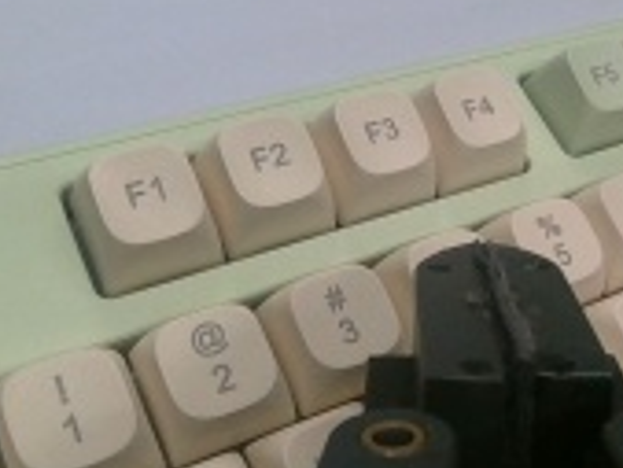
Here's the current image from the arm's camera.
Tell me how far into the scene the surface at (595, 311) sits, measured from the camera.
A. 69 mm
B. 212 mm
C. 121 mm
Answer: C.
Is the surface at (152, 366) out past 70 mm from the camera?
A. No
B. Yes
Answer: B.
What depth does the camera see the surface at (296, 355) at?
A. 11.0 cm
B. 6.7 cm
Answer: A.
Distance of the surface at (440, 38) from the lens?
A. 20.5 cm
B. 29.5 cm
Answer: A.
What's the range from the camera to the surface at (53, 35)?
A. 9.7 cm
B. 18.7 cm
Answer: B.
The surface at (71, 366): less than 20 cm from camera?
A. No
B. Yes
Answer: B.
